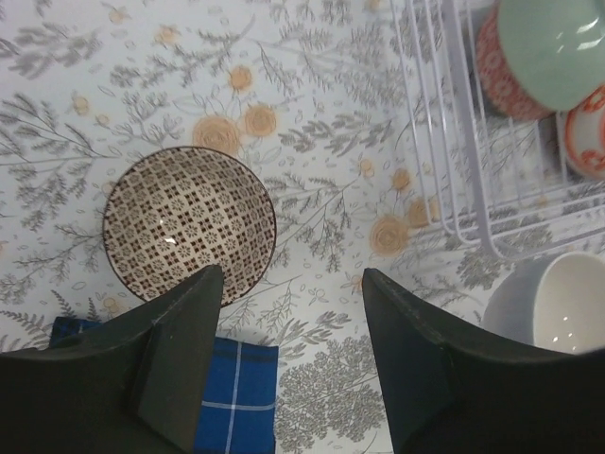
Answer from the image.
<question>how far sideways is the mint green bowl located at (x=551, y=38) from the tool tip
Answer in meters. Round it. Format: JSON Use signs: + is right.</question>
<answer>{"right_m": 0.19}</answer>
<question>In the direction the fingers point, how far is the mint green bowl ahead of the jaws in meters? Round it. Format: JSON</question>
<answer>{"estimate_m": 0.21}</answer>
